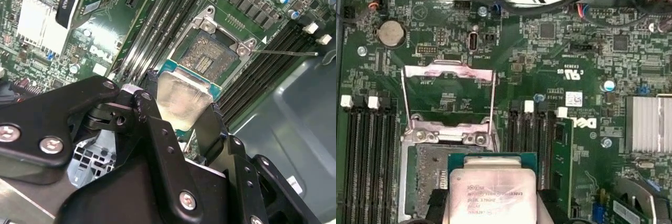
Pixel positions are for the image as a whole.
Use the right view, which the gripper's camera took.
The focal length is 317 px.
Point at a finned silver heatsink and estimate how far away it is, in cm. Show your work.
Location: (659, 124)
Endpoints: (658, 152), (660, 97)
Span in the image = √((660 − 658)² + (152 − 97)²) = 55 px
Actual span ≈ 4.1 cm
Depth = focal length × actual span / span in the image = 317 × 4.1 / 55 = 23.6 cm
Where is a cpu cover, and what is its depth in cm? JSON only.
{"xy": [447, 94], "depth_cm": 24.8}
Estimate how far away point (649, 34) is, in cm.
24.8
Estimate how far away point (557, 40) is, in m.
0.249
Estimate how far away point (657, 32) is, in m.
0.248
